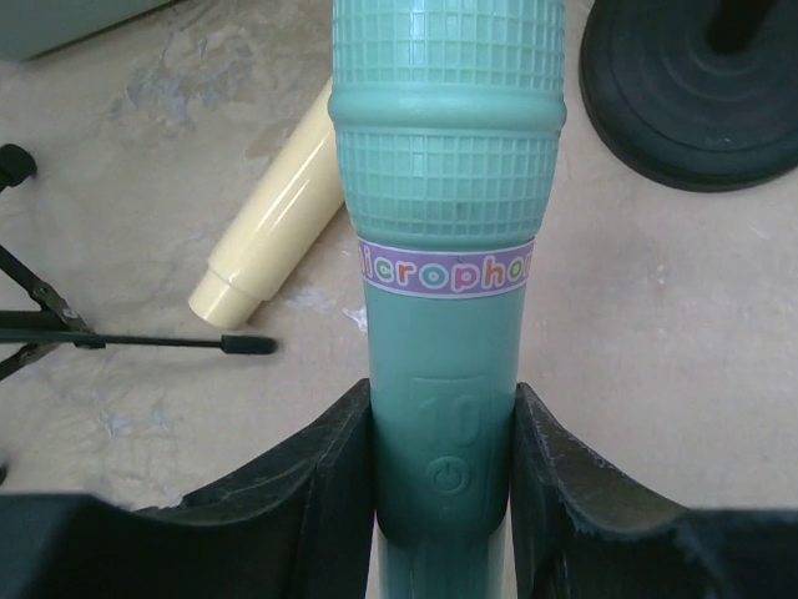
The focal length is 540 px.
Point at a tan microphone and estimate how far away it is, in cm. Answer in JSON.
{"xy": [293, 205], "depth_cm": 22.0}
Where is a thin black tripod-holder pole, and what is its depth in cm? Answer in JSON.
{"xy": [10, 165], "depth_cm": 25.7}
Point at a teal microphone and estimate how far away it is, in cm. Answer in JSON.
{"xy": [447, 109], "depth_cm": 8.4}
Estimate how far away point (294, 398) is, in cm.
24.5
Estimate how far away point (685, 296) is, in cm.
22.1
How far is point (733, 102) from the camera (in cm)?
20.4
